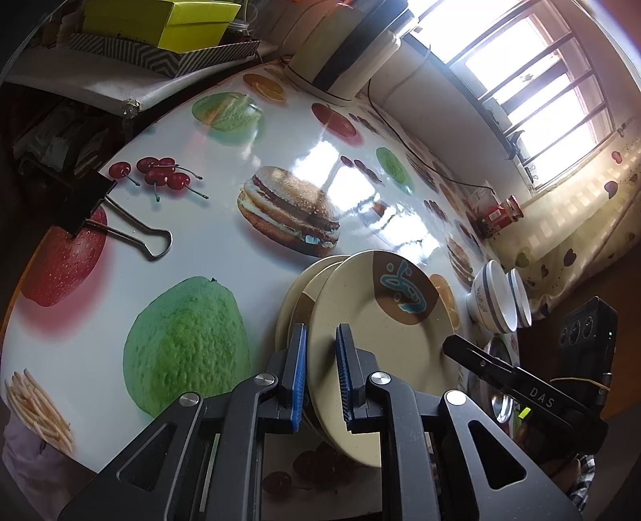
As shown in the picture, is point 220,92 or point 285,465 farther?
point 220,92

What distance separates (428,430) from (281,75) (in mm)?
475

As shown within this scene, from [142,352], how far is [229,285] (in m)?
0.069

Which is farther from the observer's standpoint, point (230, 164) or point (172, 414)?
point (230, 164)

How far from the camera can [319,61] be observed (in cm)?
29.1

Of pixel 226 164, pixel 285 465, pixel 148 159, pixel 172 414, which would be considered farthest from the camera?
pixel 226 164

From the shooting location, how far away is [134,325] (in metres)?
0.105

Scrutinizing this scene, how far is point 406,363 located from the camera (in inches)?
6.34

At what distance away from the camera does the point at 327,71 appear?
0.987 ft

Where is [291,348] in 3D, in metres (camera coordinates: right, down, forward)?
(-0.011, 0.033, 0.098)

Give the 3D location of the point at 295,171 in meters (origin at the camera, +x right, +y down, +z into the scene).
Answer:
(-0.023, -0.095, 0.226)

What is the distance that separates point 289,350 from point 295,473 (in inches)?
3.76

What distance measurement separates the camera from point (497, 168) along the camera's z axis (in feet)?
1.926

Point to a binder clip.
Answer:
(104,217)

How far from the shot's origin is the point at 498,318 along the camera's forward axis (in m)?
0.250

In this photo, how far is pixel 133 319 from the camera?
0.348 feet

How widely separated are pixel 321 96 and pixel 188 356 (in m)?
0.416

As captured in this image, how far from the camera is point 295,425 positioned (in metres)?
0.066

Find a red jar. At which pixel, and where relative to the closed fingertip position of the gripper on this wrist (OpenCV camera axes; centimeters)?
[501,213], offset (46.0, -17.5, 35.2)
